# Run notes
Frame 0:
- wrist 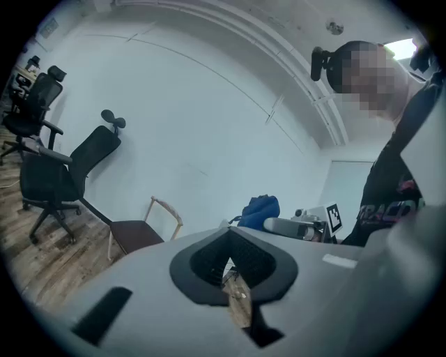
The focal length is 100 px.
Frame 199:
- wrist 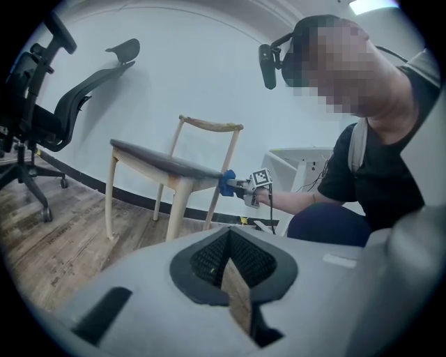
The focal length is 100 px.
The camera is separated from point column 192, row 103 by 66.6 cm.
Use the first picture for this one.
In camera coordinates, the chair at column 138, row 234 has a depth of 61.0 cm.
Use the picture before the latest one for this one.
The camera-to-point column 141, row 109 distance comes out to 78.6 cm.
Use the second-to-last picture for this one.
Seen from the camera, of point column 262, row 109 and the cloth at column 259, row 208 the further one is point column 262, row 109.
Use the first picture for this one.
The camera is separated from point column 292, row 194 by 143.2 cm.
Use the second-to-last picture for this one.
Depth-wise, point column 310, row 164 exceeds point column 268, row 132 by 31.7 cm.
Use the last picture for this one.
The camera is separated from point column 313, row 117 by 118.9 cm.
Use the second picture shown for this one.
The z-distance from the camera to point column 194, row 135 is 71.5 cm.
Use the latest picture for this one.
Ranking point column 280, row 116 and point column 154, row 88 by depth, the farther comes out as point column 280, row 116.
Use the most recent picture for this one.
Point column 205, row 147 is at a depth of 75.9 cm.
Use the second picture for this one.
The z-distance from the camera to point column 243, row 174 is 90.0 cm.
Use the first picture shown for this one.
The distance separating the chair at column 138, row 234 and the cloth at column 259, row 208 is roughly 92.5 cm.
